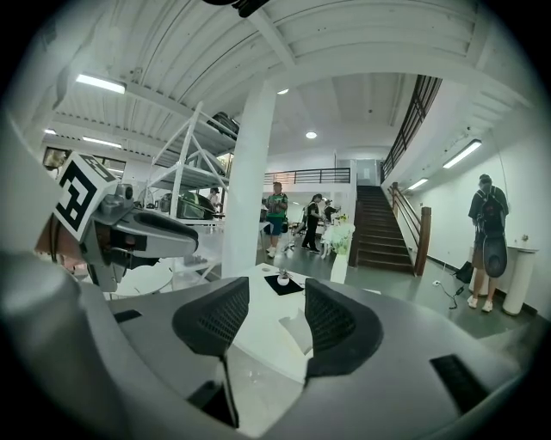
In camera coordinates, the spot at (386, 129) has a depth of 400.1 centimeters.
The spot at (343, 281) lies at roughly 56.9 centimeters from the camera.
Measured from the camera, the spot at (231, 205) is 111.2 centimeters away.
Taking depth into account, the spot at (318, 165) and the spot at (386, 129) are 367.1 centimeters apart.
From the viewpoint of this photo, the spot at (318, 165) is 635.3 centimeters away.
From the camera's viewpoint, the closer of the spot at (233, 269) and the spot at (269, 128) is the spot at (233, 269).
